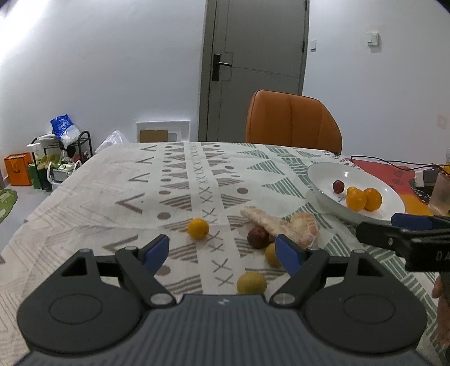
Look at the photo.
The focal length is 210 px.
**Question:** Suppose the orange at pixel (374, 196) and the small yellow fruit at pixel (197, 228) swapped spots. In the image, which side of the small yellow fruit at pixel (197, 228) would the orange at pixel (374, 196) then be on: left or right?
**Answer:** Left.

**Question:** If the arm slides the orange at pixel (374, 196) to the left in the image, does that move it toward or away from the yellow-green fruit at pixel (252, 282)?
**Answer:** Toward.

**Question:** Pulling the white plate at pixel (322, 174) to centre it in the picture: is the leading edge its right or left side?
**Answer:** Left.

